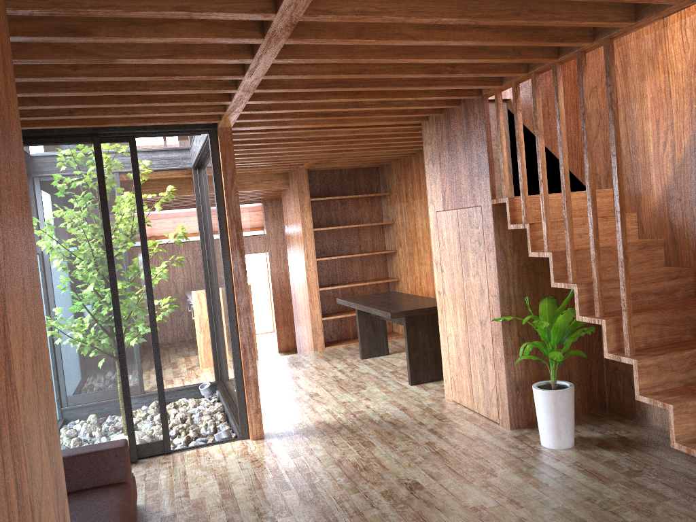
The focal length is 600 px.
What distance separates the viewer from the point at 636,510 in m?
2.91

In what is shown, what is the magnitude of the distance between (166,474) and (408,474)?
1.59 metres

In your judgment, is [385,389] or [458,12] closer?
[458,12]

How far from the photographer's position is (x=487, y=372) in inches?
172

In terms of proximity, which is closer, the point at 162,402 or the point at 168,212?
the point at 162,402

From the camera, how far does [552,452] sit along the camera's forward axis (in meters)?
3.71

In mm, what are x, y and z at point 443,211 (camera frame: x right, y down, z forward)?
(675, -416, 4754)

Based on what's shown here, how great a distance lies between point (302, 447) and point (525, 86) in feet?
11.0

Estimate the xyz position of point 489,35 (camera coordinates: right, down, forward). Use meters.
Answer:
(0.62, -1.07, 2.83)

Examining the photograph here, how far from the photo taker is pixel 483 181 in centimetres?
414

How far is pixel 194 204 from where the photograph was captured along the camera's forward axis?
9.41 meters

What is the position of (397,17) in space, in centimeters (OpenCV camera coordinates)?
(16, -98, 238)

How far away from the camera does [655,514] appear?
2859mm

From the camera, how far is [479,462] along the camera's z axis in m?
3.66

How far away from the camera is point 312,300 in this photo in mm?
7578

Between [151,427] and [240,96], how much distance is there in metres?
2.43

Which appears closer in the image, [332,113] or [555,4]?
[555,4]

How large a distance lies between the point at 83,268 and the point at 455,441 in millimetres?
2770

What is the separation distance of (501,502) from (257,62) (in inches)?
98.8

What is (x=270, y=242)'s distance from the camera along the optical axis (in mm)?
9912

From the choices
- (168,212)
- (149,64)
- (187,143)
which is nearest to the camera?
(149,64)

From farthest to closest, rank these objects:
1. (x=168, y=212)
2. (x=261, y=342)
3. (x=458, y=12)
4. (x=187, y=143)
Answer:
(x=261, y=342) > (x=168, y=212) > (x=187, y=143) > (x=458, y=12)

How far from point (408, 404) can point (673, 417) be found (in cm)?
248
